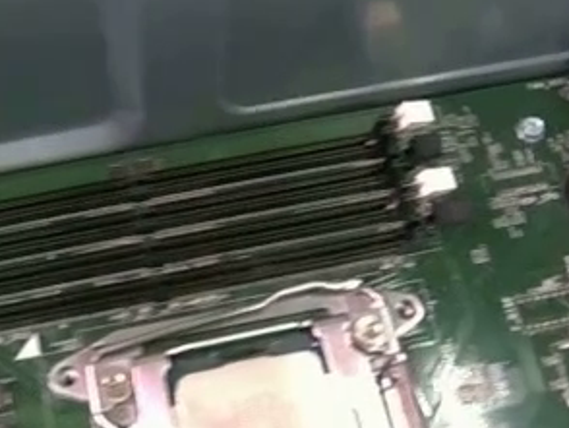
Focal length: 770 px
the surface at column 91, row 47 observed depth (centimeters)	18.4
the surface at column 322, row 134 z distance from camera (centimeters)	23.2
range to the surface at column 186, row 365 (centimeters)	19.7
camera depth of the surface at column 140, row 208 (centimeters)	21.4
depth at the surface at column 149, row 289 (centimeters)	20.7
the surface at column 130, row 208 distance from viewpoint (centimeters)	21.5
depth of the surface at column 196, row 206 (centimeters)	21.7
